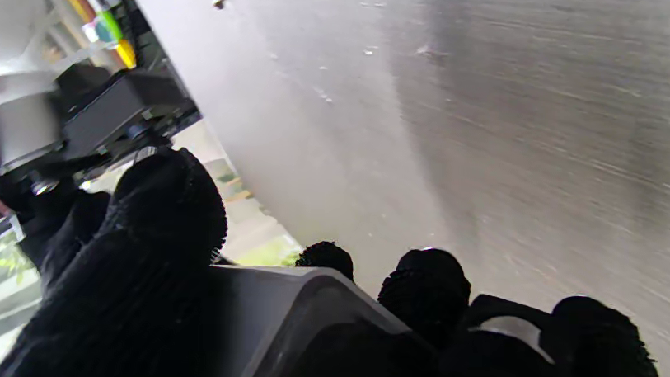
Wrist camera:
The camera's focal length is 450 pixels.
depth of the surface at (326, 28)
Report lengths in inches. The surface at (326, 28) sits about 10 in away.
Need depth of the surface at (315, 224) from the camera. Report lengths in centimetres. The surface at (315, 224) sits about 60 cm away.
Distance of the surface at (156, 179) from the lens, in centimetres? Maybe 8 cm.
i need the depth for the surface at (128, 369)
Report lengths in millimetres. About 60 mm.
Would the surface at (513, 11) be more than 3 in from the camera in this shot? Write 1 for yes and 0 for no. 1
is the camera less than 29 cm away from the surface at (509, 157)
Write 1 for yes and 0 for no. 1
